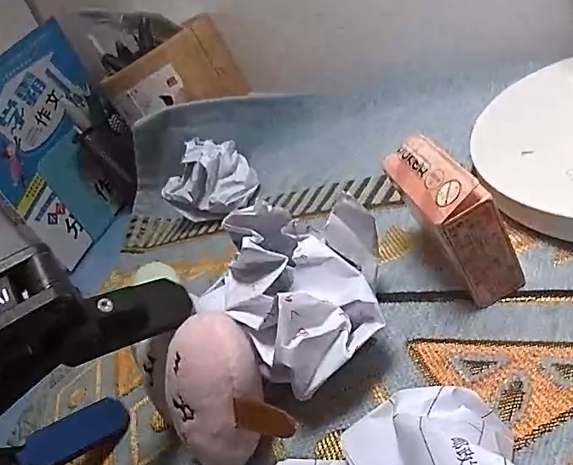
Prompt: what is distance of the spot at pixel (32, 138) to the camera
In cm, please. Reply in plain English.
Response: 44.2 cm from the camera.

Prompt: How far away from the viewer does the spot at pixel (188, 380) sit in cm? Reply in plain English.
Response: The camera is 15.4 cm from the spot at pixel (188, 380).

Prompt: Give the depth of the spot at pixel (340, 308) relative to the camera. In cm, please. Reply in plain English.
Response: The depth is 15.6 cm.

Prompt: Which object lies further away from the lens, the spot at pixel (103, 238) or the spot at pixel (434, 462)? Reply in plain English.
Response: The spot at pixel (103, 238), I'd say.

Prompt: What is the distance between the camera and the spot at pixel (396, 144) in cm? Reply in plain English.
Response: It's roughly 28.9 cm from the lens.

